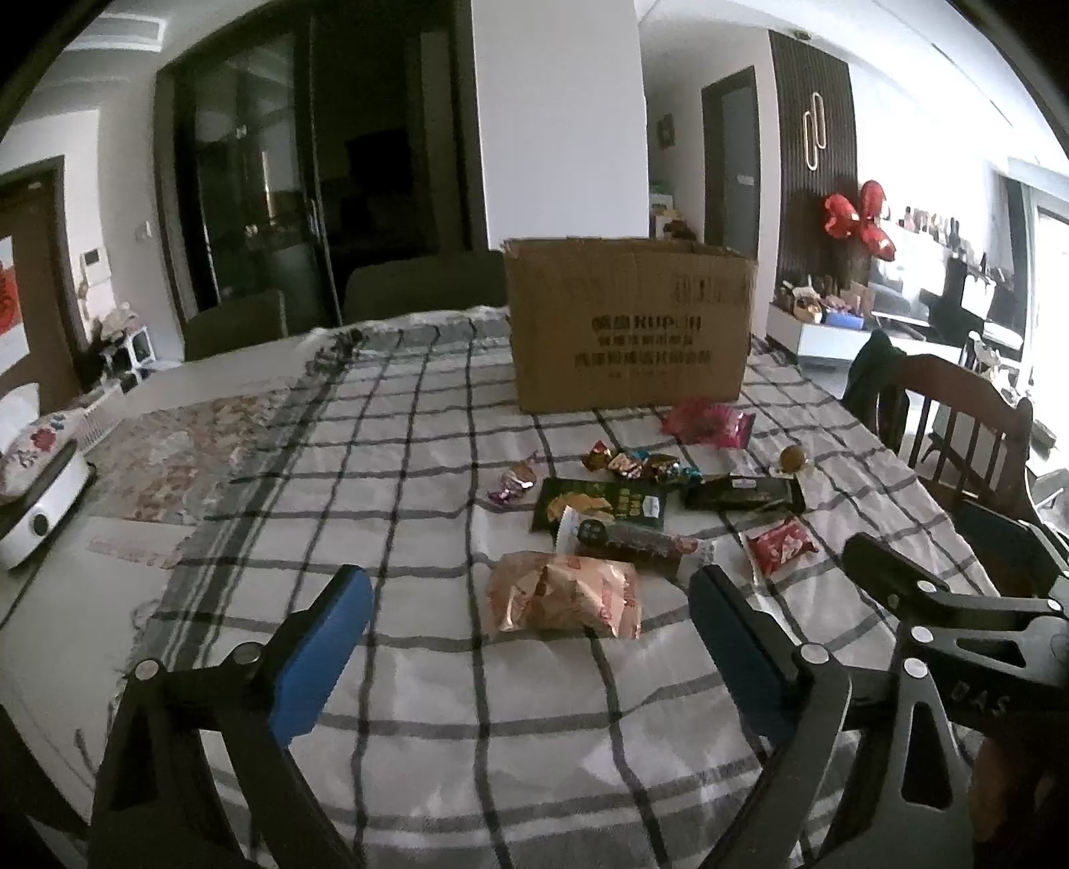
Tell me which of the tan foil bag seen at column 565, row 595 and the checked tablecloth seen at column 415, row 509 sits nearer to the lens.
In this photo, of the tan foil bag seen at column 565, row 595 and the checked tablecloth seen at column 415, row 509, the one closer to the camera is the tan foil bag.
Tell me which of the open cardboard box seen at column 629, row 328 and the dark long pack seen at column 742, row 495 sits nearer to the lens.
In this photo, of the open cardboard box seen at column 629, row 328 and the dark long pack seen at column 742, row 495, the one closer to the camera is the dark long pack.
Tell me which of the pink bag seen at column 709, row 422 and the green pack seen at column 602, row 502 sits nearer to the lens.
In this photo, of the pink bag seen at column 709, row 422 and the green pack seen at column 602, row 502, the one closer to the camera is the green pack.
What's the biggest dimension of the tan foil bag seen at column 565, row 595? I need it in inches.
Taking its longest dimension, the tan foil bag seen at column 565, row 595 measures about 3.0in.
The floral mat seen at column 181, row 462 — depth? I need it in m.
Measured from the camera, the floral mat seen at column 181, row 462 is 0.371m away.
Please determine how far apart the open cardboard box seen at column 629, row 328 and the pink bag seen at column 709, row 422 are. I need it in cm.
The open cardboard box seen at column 629, row 328 and the pink bag seen at column 709, row 422 are 10.7cm apart.
